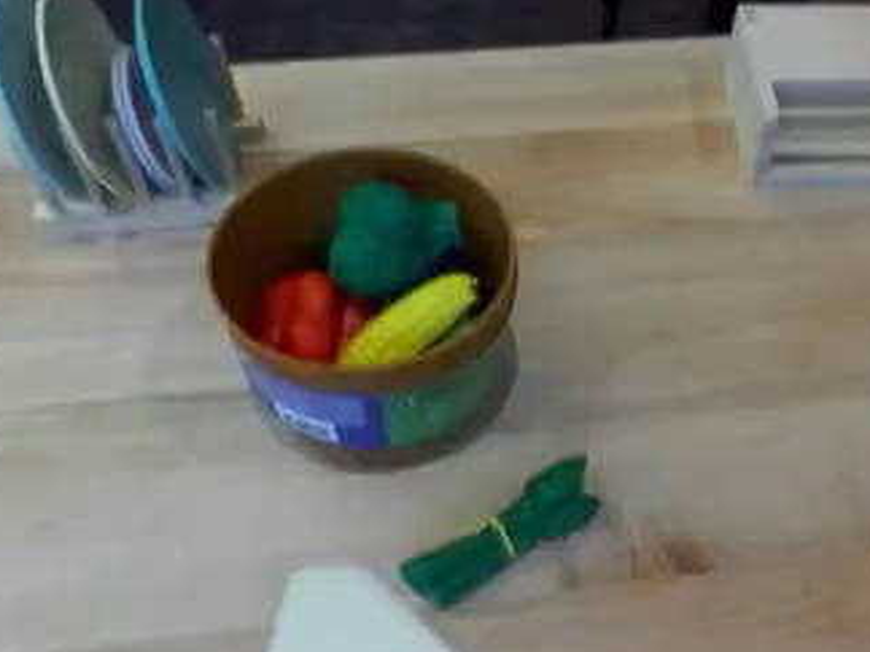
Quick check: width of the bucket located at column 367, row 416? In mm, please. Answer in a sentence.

The estimated width of the bucket located at column 367, row 416 is 137 mm.

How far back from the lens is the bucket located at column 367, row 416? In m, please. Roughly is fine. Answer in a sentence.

The estimated depth of the bucket located at column 367, row 416 from the camera is 0.44 m.

